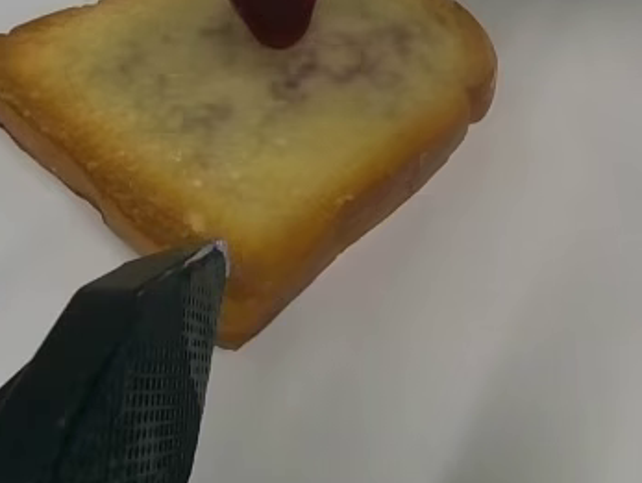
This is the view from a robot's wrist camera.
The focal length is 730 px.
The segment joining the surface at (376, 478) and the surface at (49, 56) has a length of 0.141 m.
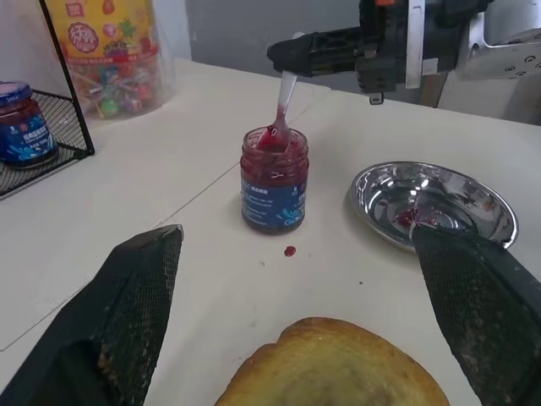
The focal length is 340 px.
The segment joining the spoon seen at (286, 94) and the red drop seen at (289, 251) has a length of 0.133 m.
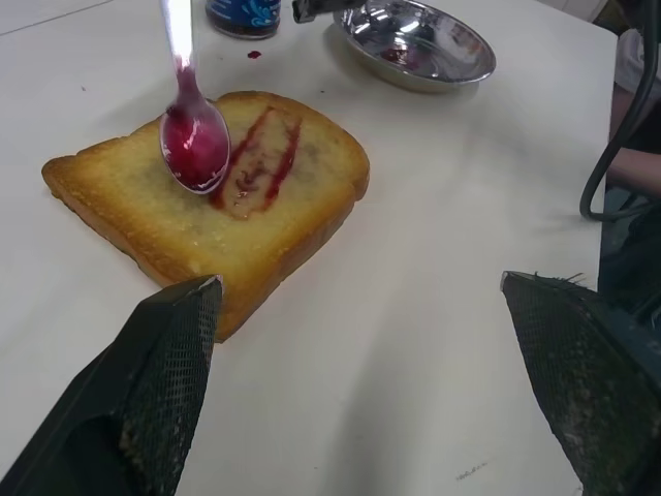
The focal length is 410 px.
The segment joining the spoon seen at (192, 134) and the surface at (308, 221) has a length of 0.062 m.
